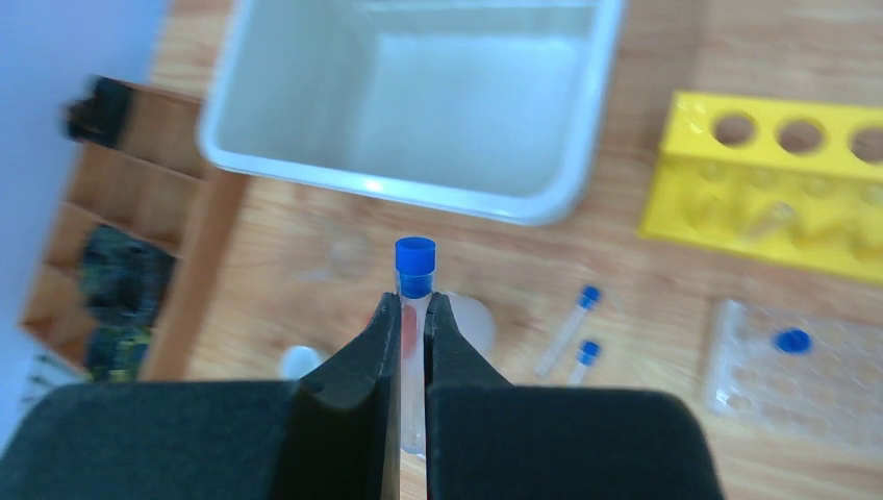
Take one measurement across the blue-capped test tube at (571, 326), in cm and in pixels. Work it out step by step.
Actual size ≈ 8.4 cm
Opposite edges: (541, 376), (596, 287)
Size in pixels = √((596 − 541)² + (376 − 287)²) = 105 px
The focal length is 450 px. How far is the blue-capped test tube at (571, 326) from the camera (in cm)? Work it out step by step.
Distance from the camera = focal length × actual size ÷ size in pixels = 450 × 8.4 ÷ 105 = 36.0 cm
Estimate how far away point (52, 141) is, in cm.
58.0
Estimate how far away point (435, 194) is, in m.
0.26
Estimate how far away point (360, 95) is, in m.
0.47
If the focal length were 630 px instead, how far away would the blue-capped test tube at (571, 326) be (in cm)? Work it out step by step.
Distance from the camera = focal length × actual size ÷ size in pixels = 630 × 8.4 ÷ 105 = 50.4 cm
